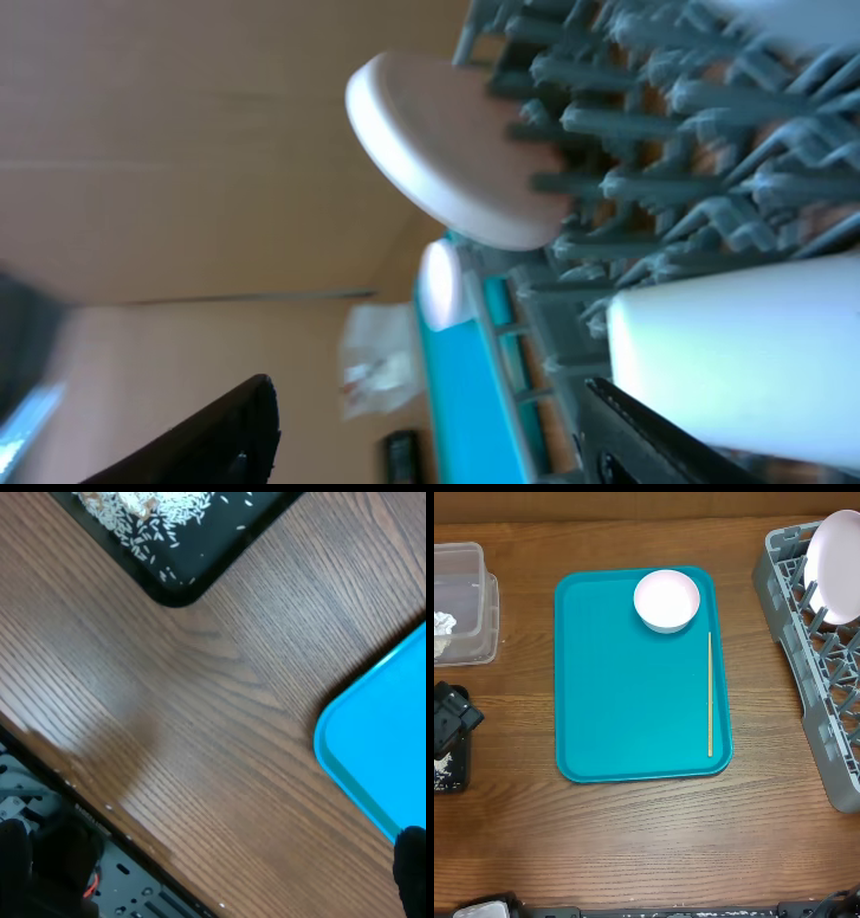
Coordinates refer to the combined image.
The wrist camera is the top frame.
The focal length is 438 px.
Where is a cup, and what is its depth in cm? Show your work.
Position in the image: (739, 363)
Endpoints: (733, 272), (733, 447)
Size in pixels = 447 - 272 = 175 px
Actual size ≈ 6.4 cm
Depth = focal length × actual size / size in pixels = 438 × 6.4 / 175 = 16.0 cm
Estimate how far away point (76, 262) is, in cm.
81.6
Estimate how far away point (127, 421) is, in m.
1.01
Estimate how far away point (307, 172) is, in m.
0.67
